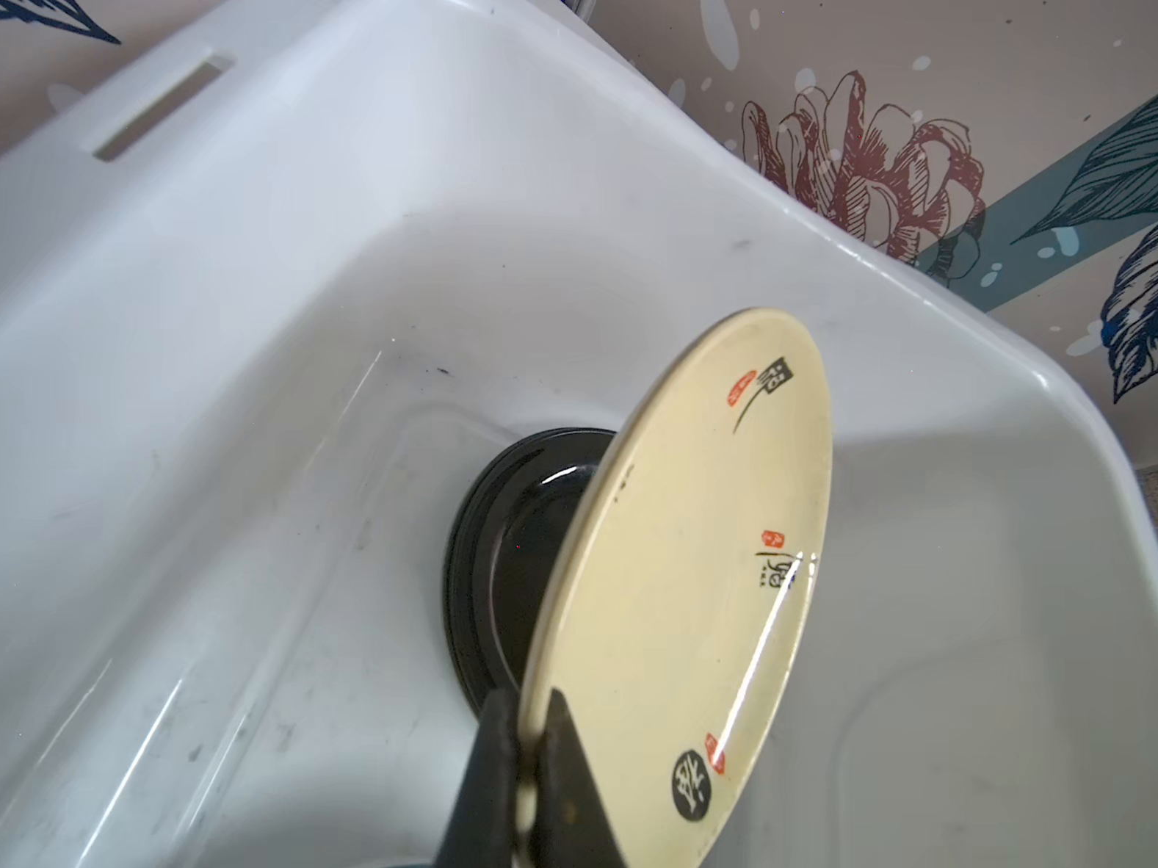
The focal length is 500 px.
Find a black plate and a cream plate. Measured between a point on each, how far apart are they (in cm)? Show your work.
Black plate: at (523, 500), depth ≈ 22.9 cm
Cream plate: at (680, 589), depth ≈ 14.4 cm
Difference across the image ≈ 4.7 cm
Depth difference = 22.9 − 14.4 = 8.5 cm
Distance = √(difference across the image² + depth difference²) = √(4.7² + 8.5²) = 9.7 cm
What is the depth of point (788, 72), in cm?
45.0
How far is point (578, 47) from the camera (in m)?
0.157
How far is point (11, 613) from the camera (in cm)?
9.3
